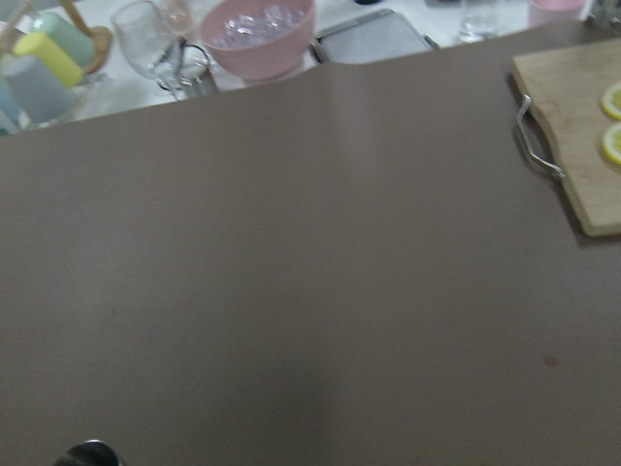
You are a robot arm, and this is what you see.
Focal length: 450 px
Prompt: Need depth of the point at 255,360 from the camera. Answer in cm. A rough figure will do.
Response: 38 centimetres

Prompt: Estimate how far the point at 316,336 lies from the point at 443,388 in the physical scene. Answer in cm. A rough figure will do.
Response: 11 centimetres

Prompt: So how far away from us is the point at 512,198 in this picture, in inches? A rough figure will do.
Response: 17 inches

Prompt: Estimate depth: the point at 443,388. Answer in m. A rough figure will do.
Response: 0.34 metres

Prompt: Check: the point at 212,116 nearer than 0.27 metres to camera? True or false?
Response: false

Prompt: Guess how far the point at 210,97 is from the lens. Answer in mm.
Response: 642 millimetres

